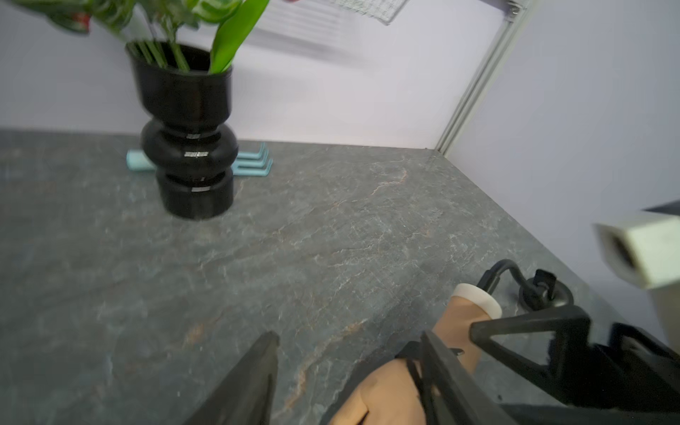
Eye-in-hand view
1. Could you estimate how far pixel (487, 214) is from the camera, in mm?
Looks like 580 millimeters.
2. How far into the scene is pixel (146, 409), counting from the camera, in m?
I'd say 0.189 meters.
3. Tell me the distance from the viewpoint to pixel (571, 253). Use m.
About 0.528 meters.
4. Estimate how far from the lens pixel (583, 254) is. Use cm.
The camera is 51.2 centimeters from pixel (583, 254).
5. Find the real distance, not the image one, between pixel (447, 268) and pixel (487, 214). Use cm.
roughly 26.1 centimeters
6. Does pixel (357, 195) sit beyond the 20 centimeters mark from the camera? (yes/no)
Yes.
